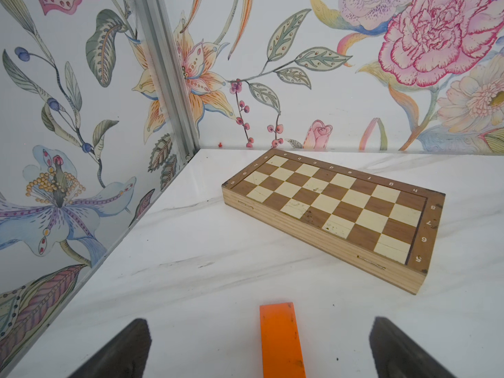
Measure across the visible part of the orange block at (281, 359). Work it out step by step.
Real size: about 2.8 cm
Edge pixels: (262, 361), (302, 357)
Size in pixels = sqrt((302 - 262)^2 + (361 - 357)^2) = 40 px
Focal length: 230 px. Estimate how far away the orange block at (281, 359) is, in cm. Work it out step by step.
Depth = focal length * real size / size in pixels = 230 * 2.8 / 40 = 16.1 cm
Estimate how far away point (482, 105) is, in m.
0.379
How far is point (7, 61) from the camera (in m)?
0.226
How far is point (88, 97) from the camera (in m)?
0.308
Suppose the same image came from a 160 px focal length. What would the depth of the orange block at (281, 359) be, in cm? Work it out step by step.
Depth = focal length * real size / size in pixels = 160 * 2.8 / 40 = 11.2 cm
